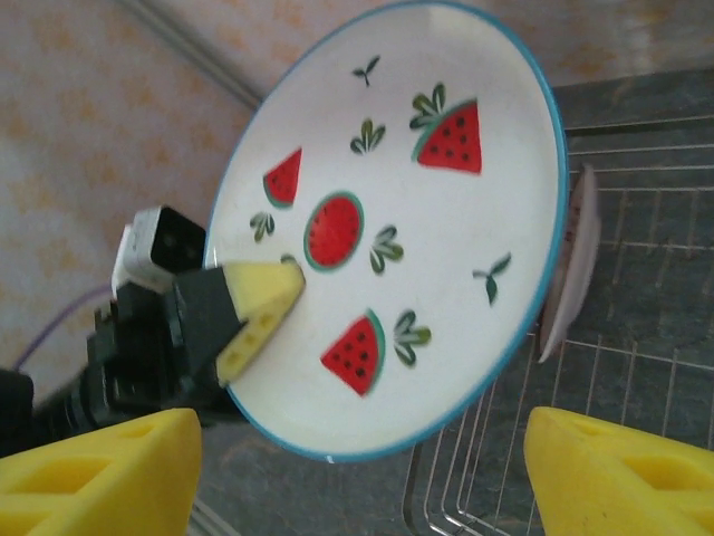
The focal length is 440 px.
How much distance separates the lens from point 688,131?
0.46 m

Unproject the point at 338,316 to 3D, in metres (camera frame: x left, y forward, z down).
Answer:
(0.011, 0.202, 0.024)

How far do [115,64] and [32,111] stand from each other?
13.9 cm

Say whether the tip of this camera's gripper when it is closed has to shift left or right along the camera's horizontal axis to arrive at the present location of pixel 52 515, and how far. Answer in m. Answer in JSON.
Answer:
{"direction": "left", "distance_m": 0.040}

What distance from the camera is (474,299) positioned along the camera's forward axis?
158 millimetres

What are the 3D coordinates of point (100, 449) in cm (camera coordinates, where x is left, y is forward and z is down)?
(4.3, 7.2, 3.1)

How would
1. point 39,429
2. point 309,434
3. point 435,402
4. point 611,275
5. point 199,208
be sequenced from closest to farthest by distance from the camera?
point 435,402 < point 309,434 < point 39,429 < point 611,275 < point 199,208

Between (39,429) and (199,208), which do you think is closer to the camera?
(39,429)

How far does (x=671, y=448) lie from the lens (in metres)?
0.07

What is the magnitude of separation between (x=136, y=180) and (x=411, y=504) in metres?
0.63

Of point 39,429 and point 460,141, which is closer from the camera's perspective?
point 460,141

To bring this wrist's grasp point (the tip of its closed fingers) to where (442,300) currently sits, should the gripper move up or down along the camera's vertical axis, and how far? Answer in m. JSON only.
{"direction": "up", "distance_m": 0.021}

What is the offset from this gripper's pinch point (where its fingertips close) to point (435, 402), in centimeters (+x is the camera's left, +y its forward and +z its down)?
(-2.6, 6.3, 1.4)

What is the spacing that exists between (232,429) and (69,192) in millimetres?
436

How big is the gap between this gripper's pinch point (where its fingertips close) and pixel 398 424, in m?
0.07

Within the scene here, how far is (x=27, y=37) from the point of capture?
577mm

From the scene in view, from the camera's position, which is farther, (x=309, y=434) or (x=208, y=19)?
(x=208, y=19)

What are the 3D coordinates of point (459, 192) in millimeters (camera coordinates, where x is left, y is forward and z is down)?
(-39, 173, -28)

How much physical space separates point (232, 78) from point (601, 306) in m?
0.70

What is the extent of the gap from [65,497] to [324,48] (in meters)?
0.22

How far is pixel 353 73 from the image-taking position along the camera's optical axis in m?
0.22

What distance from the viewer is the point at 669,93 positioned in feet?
1.60

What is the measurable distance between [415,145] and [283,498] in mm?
565

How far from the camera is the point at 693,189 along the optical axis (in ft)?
1.44

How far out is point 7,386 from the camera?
21.8 cm

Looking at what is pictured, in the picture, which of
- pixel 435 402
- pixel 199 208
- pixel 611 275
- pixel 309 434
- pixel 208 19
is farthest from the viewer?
pixel 199 208

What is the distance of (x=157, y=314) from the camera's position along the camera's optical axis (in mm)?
229
